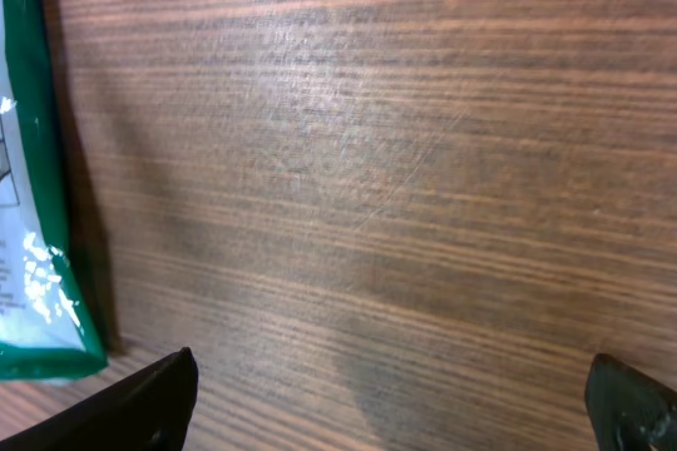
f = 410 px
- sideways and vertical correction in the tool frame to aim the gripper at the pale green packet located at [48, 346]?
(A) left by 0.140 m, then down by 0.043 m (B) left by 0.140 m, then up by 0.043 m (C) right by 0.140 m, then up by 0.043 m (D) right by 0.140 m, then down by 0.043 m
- (A)
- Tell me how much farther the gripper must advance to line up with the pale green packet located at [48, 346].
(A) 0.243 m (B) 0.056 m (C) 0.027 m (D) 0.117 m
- (B)
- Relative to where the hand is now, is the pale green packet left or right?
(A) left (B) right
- (A)
